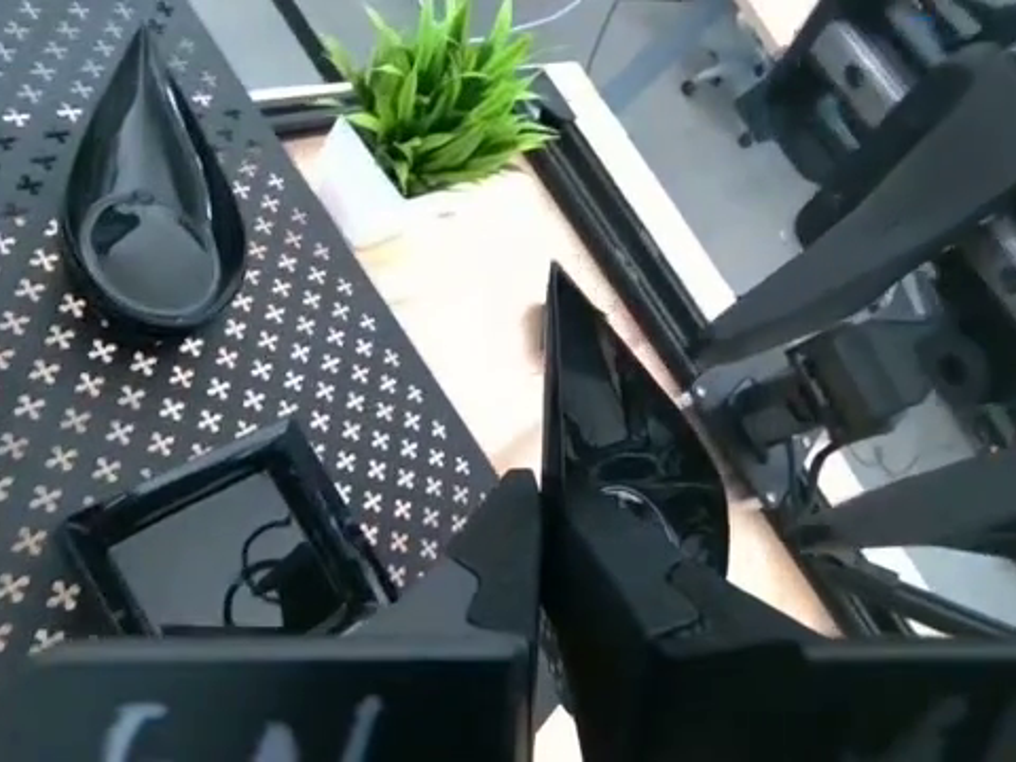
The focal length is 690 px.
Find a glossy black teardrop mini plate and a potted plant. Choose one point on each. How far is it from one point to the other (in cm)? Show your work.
Glossy black teardrop mini plate: at (155, 240), depth: about 19.9 cm
Potted plant: at (439, 128), depth: about 37.4 cm
Gap in the image plane: about 12.2 cm
Depth gap = 37.4 - 19.9 = 17.5 cm
Total distance = sqrt(gap in the image plane^2 + depth gap^2) = sqrt(12.2^2 + 17.5^2) = 21.3 cm
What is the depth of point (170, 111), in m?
0.21
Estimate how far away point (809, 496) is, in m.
0.60
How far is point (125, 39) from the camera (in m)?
0.24
